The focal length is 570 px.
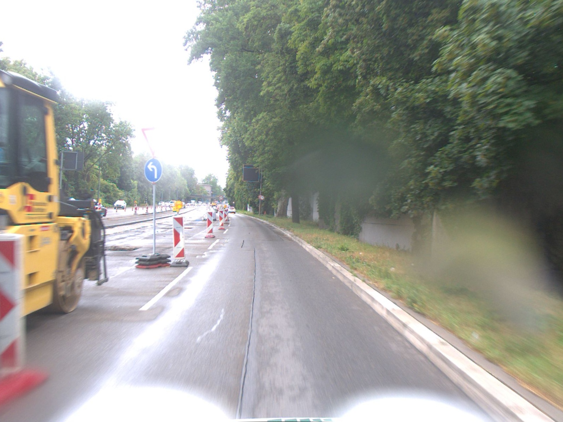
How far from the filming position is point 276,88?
126 feet

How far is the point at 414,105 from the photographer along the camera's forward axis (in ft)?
43.6

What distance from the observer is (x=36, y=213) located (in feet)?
22.1

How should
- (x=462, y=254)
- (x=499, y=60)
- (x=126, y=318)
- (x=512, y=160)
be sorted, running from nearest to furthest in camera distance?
(x=126, y=318)
(x=499, y=60)
(x=512, y=160)
(x=462, y=254)

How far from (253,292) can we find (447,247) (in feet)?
28.7

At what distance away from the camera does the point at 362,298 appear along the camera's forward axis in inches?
386

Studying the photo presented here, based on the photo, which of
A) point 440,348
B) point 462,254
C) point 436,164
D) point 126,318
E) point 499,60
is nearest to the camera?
point 440,348

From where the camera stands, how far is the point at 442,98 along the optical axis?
40.1 feet

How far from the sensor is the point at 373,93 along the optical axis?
16.0m

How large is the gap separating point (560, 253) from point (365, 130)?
240 inches

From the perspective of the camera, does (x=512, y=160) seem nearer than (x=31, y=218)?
No

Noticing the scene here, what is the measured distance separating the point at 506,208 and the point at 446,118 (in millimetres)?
4138

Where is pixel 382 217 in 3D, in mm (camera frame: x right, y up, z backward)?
(4235, -260, -23779)

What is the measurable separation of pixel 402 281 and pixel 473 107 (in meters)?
3.07

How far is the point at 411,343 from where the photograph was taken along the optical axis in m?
6.65

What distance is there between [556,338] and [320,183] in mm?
31587

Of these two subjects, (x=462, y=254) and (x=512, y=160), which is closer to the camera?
(x=512, y=160)

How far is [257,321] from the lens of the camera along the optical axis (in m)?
7.79

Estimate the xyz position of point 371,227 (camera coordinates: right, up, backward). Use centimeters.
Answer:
(402, -70, -2545)

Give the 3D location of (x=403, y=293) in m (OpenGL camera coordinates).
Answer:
(1.95, -1.25, -9.07)

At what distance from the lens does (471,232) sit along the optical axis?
16.2 m

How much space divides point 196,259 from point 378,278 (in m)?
7.19

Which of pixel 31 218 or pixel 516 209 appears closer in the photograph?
pixel 31 218
